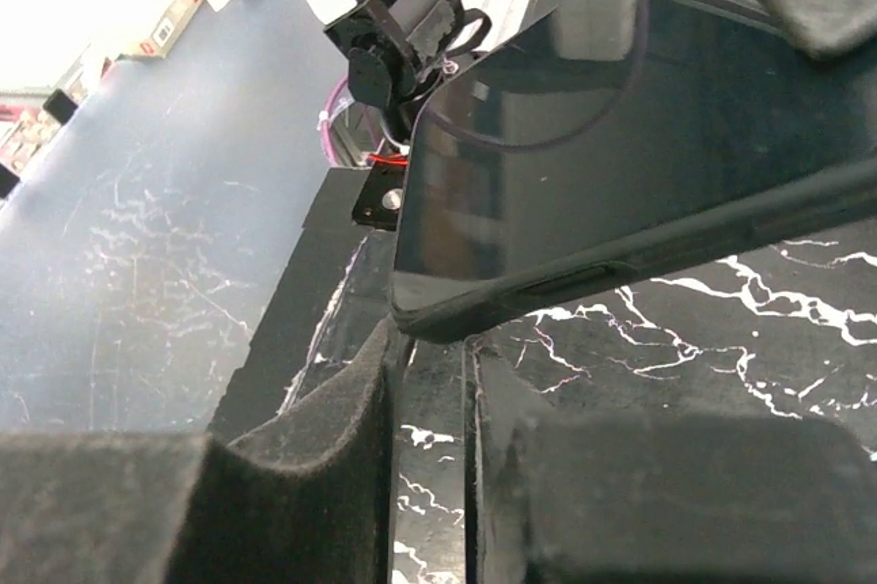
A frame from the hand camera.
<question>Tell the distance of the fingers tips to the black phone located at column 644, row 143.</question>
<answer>Approximately 2.9 in</answer>
